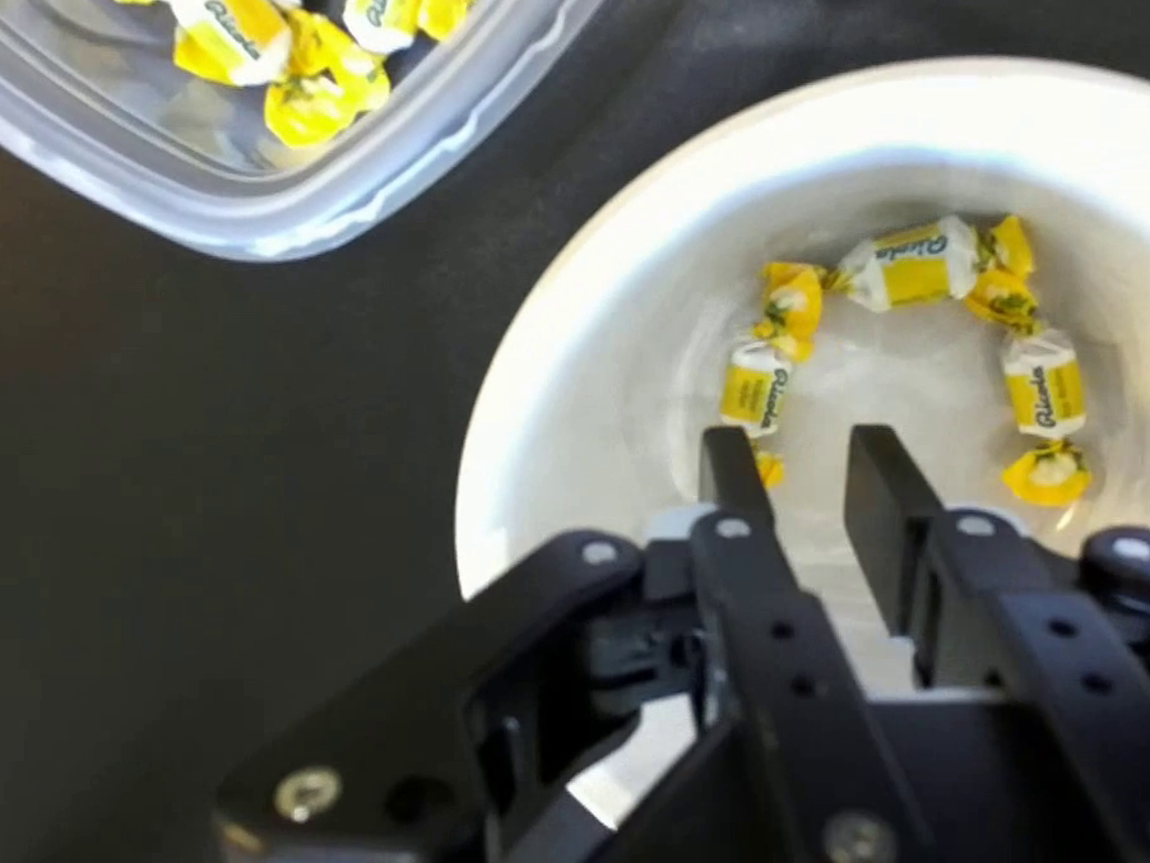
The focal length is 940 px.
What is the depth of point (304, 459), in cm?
25.8
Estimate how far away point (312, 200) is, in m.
0.176
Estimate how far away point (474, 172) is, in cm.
22.7
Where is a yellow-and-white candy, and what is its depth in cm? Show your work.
Pixel: (1042, 357)
Opposite edges: (1033, 334), (1056, 438)
Size in the image = sqrt((1056 - 1033)**2 + (438 - 334)**2) = 107 px
Real size ~ 2.4 cm
Depth = focal length * real size / size in the image = 940 * 2.4 / 107 = 21.1 cm
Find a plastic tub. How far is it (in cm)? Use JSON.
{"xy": [38, 58], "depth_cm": 18.4}
